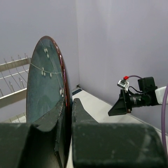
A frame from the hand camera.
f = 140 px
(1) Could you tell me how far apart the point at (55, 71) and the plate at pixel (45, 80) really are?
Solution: About 3.8 cm.
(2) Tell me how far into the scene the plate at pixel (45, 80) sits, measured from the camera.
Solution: About 21.8 cm.
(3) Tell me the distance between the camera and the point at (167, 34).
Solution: About 55.8 cm.
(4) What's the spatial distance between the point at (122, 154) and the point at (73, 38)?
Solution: About 93.0 cm.
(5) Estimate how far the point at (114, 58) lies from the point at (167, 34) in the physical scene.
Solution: About 27.7 cm.
